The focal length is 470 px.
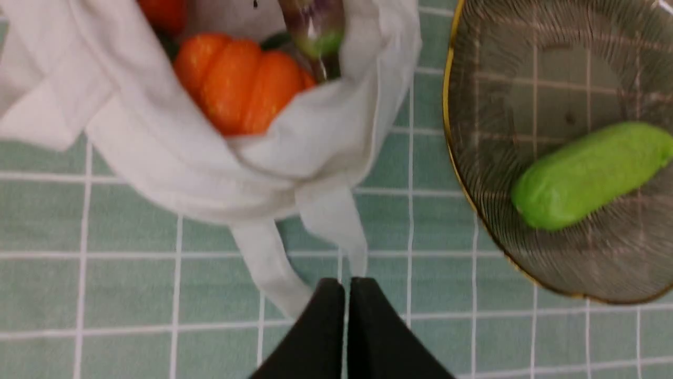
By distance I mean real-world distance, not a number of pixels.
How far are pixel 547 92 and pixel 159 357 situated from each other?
0.310 meters

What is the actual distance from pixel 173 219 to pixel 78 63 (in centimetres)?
10.7

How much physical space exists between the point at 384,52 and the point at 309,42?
3.5 centimetres

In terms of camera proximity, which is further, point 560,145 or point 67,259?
point 560,145

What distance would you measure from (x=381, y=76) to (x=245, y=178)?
0.078 metres

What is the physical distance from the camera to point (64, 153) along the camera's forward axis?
251 millimetres

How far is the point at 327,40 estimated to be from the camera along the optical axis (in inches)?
8.71

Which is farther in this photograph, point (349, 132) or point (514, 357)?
point (514, 357)

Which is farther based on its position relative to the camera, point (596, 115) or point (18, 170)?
point (596, 115)

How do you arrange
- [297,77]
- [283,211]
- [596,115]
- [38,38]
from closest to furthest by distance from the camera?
1. [38,38]
2. [297,77]
3. [283,211]
4. [596,115]

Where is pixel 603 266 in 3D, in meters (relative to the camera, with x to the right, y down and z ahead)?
(0.187, 0.050, 0.337)

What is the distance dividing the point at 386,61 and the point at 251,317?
162 mm

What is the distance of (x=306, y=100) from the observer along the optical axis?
20.1 centimetres

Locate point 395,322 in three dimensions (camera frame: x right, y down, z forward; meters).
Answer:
(0.011, 0.024, 0.091)

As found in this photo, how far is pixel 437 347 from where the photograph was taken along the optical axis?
0.313 m

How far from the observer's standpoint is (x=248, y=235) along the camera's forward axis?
10.76 inches

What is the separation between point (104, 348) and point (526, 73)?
320 mm

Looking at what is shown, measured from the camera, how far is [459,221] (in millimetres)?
322

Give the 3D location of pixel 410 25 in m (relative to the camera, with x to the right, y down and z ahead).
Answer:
(0.034, -0.081, 0.227)

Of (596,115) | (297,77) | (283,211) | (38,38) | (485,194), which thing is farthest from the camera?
(596,115)

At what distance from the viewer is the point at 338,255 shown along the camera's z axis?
0.968 ft

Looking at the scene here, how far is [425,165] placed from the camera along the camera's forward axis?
31.6cm

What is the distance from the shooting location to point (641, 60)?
14.76 inches
